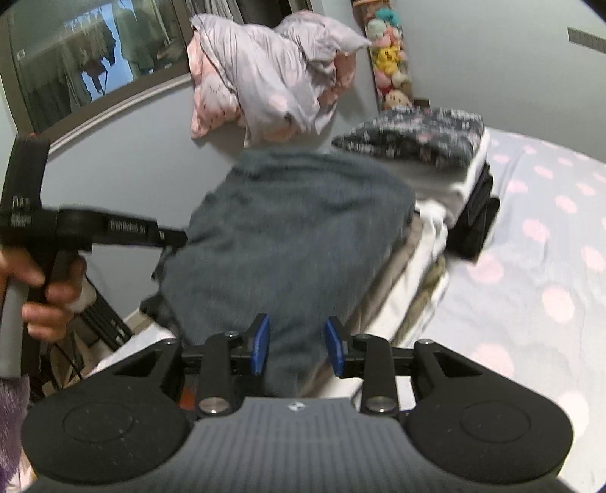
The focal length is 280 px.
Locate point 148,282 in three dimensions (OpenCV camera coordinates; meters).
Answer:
(-0.736, 0.141, 1.248)

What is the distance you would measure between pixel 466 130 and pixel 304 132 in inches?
32.56

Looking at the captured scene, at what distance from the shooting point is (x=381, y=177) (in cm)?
26.0

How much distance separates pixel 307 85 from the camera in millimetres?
1196

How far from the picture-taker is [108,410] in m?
0.045

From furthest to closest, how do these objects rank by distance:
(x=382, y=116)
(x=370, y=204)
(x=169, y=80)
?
(x=169, y=80) > (x=382, y=116) > (x=370, y=204)

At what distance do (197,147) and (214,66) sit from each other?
39.4 centimetres

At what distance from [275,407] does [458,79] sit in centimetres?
214.3

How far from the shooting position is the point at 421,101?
69.88 inches

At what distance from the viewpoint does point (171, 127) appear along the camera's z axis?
1.091m

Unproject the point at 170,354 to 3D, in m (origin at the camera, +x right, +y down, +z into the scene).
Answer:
(-0.040, 0.031, 0.077)

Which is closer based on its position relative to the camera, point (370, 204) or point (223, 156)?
point (370, 204)

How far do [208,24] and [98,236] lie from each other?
1.379 m

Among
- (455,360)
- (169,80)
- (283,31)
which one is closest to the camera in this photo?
(455,360)

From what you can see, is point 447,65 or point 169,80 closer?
point 169,80

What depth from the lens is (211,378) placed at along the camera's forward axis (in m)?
0.067

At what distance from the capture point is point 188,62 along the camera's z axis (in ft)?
3.381

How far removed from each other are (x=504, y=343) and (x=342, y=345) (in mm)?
366

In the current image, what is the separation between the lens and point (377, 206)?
0.764 ft

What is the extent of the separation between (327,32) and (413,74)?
85.0cm

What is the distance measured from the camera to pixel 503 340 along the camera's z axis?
314 mm

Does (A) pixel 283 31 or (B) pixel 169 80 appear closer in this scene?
(B) pixel 169 80

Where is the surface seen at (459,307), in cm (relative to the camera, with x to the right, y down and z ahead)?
(25.2, 8.4, 38.3)
